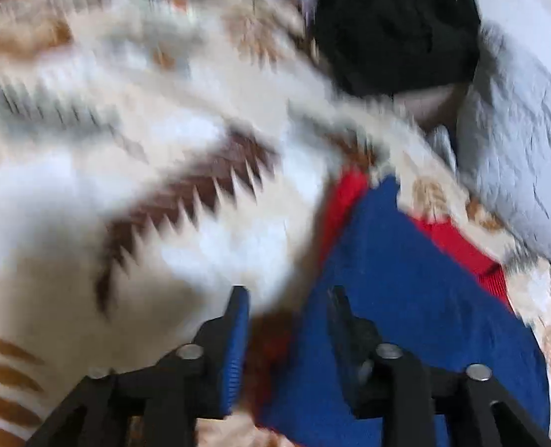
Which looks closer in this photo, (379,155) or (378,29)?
(379,155)

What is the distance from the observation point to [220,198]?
22.2cm

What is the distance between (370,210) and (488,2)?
81.5 cm

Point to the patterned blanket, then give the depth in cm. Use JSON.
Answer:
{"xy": [53, 134], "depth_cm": 17.8}

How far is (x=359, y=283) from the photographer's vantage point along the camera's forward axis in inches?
8.09

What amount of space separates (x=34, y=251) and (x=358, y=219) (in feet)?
0.746

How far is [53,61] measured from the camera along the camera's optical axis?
203mm

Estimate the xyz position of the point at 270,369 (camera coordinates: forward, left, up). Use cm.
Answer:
(16.9, 0.3, -8.8)

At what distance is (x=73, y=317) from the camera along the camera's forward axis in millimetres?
132

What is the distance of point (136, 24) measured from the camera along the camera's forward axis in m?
0.296

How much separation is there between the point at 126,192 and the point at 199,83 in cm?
15.8

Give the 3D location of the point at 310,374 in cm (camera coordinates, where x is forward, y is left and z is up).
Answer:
(14.1, -1.7, -7.7)

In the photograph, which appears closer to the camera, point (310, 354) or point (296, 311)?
point (310, 354)

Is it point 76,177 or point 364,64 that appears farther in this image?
point 364,64

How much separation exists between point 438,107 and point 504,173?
0.194 metres

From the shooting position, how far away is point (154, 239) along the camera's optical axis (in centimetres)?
18.0

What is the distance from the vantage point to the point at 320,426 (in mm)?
128

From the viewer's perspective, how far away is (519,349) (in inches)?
10.26
